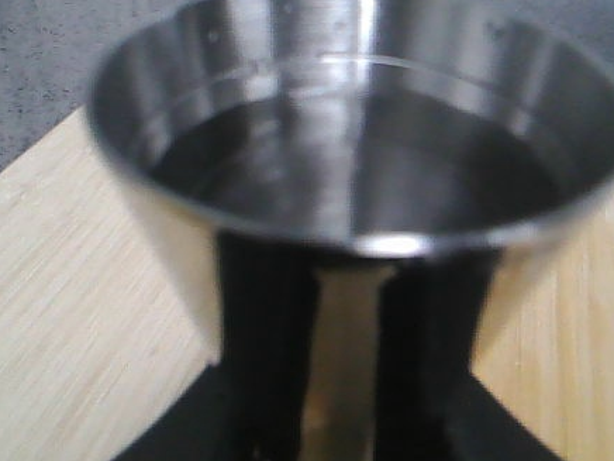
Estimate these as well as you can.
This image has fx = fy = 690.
What is the current distance between the fingertips and the jigger at (340, 155)?
Answer: roughly 38 mm
